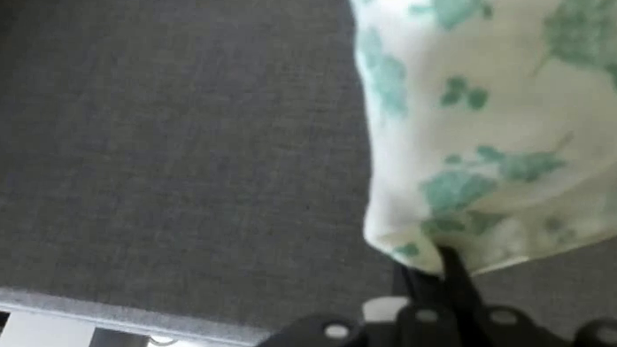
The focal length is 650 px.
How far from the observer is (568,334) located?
351 mm

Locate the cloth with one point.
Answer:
(593, 44)

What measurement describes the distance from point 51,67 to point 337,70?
0.23 meters

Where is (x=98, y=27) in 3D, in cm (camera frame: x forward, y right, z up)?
(53.2, -16.8, 11.6)

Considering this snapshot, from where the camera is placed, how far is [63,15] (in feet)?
1.79

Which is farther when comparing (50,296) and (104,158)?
(104,158)

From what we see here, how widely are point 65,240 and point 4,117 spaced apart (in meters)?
0.13

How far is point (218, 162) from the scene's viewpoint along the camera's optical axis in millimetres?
443

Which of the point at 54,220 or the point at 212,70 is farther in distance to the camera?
the point at 212,70

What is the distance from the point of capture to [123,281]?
1.322ft

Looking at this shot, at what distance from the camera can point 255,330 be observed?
37.5 centimetres

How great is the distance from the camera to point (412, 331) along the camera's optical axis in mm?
121

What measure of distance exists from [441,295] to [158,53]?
1.349 ft

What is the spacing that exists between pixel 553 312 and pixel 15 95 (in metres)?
0.41

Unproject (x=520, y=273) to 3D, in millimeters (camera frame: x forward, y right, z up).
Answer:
(373, 123, -58)

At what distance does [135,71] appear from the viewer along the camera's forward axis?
1.640 ft

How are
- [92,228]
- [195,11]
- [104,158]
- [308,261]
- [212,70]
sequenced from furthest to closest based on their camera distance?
[195,11] > [212,70] > [104,158] > [92,228] > [308,261]

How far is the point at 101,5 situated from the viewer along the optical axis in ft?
1.79
